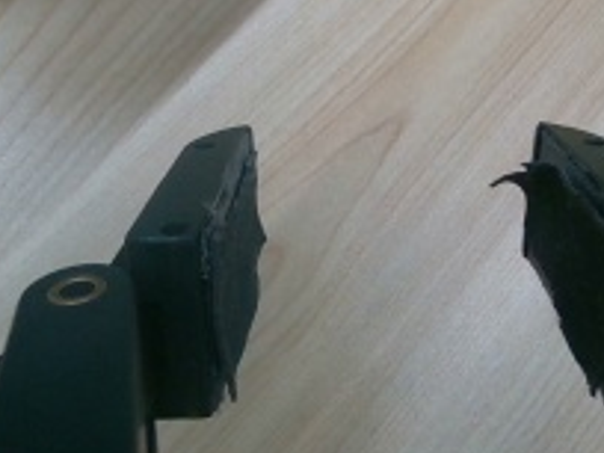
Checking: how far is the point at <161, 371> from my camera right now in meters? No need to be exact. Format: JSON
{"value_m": 0.08}

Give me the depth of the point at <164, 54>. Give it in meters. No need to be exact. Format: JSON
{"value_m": 0.17}

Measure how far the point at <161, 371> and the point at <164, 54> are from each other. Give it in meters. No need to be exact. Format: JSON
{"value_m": 0.11}

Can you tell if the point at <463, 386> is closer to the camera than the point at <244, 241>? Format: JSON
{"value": false}

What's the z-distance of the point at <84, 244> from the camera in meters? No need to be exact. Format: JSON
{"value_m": 0.16}

